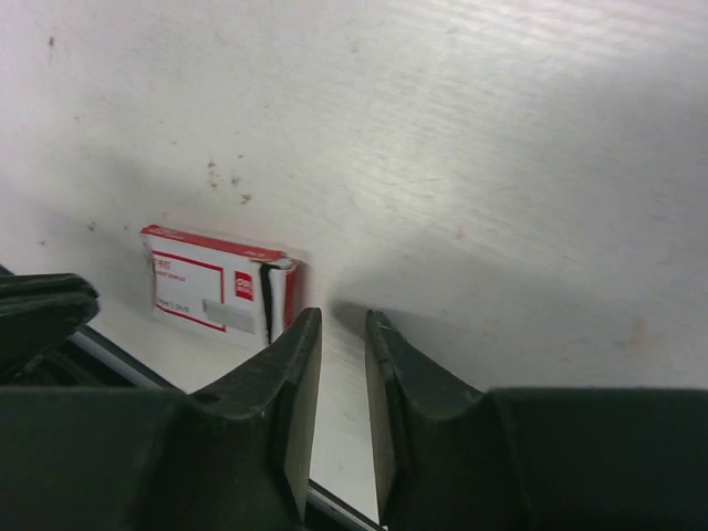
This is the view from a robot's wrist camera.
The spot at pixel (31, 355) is 6 centimeters above the table.
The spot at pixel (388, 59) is 0 centimeters above the table.
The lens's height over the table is 12 centimeters.
